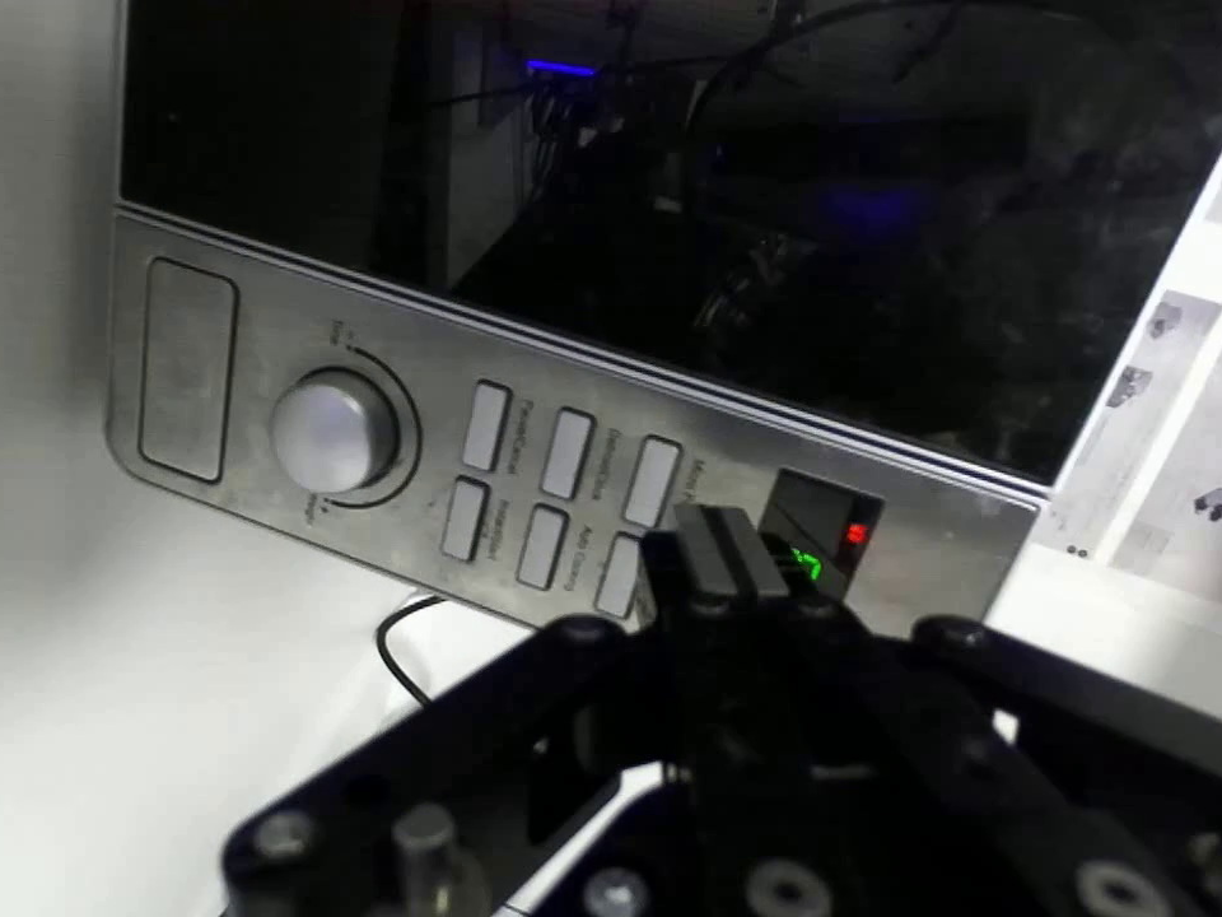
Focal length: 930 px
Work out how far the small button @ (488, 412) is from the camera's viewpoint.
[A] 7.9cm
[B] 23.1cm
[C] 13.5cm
B

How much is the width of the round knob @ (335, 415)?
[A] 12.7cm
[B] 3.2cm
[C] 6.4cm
B

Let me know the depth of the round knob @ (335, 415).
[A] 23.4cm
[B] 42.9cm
A

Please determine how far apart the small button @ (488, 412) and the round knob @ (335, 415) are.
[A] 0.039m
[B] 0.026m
A

